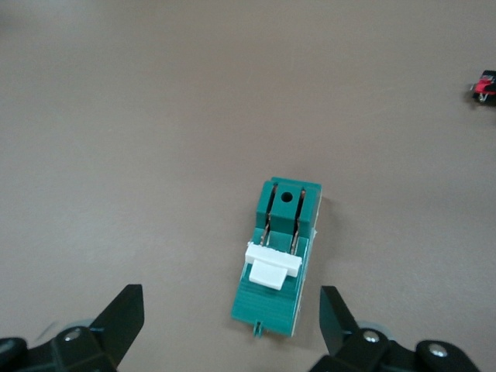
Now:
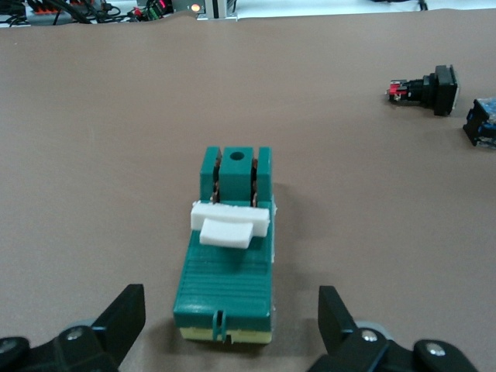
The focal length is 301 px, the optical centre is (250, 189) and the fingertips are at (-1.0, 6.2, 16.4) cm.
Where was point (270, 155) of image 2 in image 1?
[315, 198]
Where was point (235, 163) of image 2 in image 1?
[284, 206]
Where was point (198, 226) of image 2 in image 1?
[250, 261]
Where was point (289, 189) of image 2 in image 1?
[335, 206]
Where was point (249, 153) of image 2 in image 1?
[296, 196]
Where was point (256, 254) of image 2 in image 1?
[290, 285]
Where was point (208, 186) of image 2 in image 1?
[262, 222]
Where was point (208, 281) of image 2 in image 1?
[253, 298]
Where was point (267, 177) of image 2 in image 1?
[307, 224]
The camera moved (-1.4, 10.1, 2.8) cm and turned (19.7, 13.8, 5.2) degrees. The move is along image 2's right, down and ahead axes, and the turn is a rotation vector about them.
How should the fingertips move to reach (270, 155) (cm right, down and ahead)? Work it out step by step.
In image 1: (315, 198)
Lens distortion: small
Without the rotation = (315, 198) rotated by (-19.7, -13.8, -5.2) degrees = (248, 303)
Parallax in y = 303 − 155 = 148 px
Pixels from centre = 303 − 189 = 114 px
Depth = (focal length × move down − pixels from centre × move ahead) ÷ parallax = (301 × 10.1 − 114 × 2.8) ÷ 148 = (3040.1 − 319.2) ÷ 148 = 2720.9 ÷ 148 = 18.4 cm
Right of the camera = (x − centre x) × depth ÷ focal length = (270 − 250) × 18.4 ÷ 301 = 1.2 cm
Down from the camera = (y − centre y) × depth ÷ focal length = (155 − 189) × 18.4 ÷ 301 = -2.1 cm
Offset = (right, down, depth) − fingertips = (1.2, -2.1, 18.4) − (-1.0, 6.2, 16.4) = (2.2, -8.3, 2.0) cm
Between the fingers? no
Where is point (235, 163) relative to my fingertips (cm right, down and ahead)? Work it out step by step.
In image 1: (284, 206)
Lens distortion: small
Without the rotation = (284, 206) rotated by (-19.7, -13.8, -5.2) degrees = (217, 317)
Parallax in y = 317 − 163 = 154 px
Pixels from centre = 317 − 189 = 128 px
Depth = (focal length × move down − pixels from centre × move ahead) ÷ parallax = (301 × 10.1 − 128 × 2.8) ÷ 154 = (3040.1 − 358.4) ÷ 154 = 2681.7 ÷ 154 = 17.4 cm
Right of the camera = (x − centre x) × depth ÷ focal length = (235 − 250) × 17.4 ÷ 301 = -0.9 cm
Down from the camera = (y − centre y) × depth ÷ focal length = (163 − 189) × 17.4 ÷ 301 = -1.5 cm
Offset = (right, down, depth) − fingertips = (-0.9, -1.5, 17.4) − (-1.0, 6.2, 16.4) = (0.1, -7.7, 1.0) cm
Between the fingers? no
